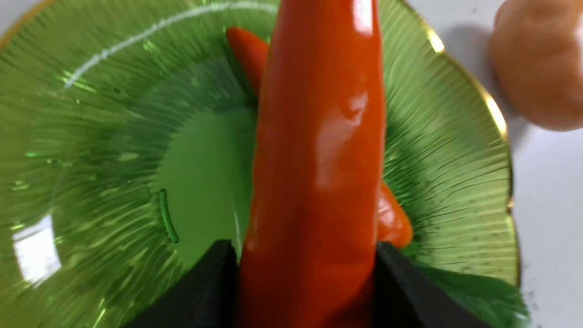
Relative to the camera, pixel [163, 94] sits at a depth of 20.2 cm.
The photo places pixel [192, 183] at a depth of 19.9 cm.
From where the picture was taken, pixel [548, 192] is about 27.4 cm away.
Pixel [244, 157] lies at a distance from pixel [163, 94] of about 5.0 cm.
Out of pixel [244, 157] and pixel [98, 204], closest to the camera is pixel [98, 204].
